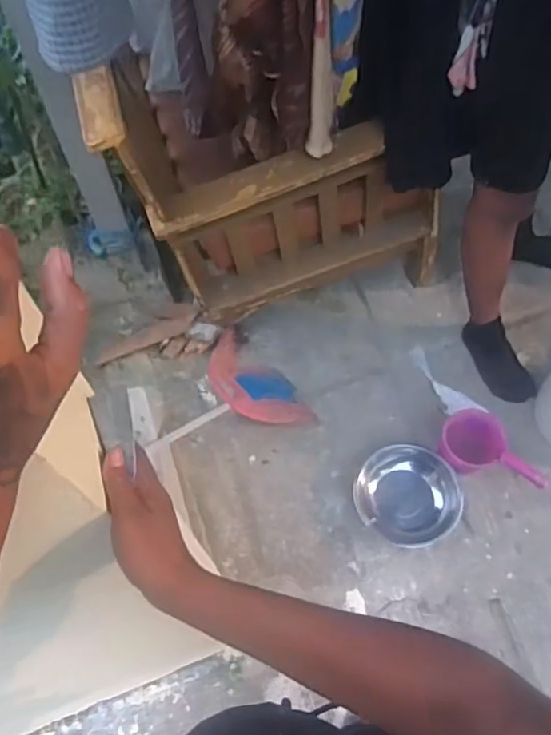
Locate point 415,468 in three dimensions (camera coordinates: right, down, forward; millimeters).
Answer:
(330, 245, 1380)

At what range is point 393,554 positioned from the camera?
1.361 m

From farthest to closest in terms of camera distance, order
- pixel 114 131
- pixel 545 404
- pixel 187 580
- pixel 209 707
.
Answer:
1. pixel 545 404
2. pixel 209 707
3. pixel 114 131
4. pixel 187 580

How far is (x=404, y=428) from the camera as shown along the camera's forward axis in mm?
1515

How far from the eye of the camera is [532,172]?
1186mm

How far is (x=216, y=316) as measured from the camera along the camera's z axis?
4.950 feet

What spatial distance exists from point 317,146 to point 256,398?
2.113 ft

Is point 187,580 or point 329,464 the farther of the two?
point 329,464

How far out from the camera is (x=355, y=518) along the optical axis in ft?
4.562

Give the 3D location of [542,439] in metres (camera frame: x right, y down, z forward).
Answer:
(0.657, 0.184, 1.450)

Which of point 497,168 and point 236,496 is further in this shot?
point 236,496

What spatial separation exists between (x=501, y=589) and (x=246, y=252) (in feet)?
3.227

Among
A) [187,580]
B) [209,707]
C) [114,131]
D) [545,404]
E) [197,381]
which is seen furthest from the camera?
[197,381]

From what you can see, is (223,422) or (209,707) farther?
(223,422)

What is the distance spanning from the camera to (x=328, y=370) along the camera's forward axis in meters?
1.619

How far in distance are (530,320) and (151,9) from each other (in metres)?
1.303

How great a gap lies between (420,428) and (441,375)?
170 mm

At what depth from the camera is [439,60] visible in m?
1.030

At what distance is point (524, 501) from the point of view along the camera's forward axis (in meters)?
1.389

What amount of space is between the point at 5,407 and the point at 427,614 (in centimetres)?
129.7

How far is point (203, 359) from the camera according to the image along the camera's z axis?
160.9cm

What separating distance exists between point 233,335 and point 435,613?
0.871 m

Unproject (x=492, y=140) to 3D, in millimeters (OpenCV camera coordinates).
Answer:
(402, -416, 1144)
